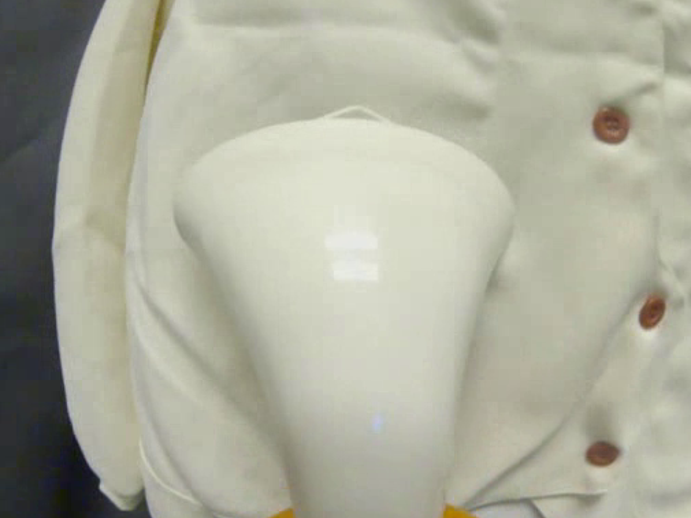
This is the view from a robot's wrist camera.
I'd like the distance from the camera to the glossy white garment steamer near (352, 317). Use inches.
Approx. 3.8 inches.
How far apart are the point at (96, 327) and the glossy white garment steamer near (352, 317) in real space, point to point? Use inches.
Approx. 5.0 inches.
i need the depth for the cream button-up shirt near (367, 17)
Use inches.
Approx. 4.9 inches.
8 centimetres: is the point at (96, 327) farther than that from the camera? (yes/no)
Yes.
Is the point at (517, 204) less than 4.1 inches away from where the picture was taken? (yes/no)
No.
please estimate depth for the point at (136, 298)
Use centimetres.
Approx. 14.8 centimetres.
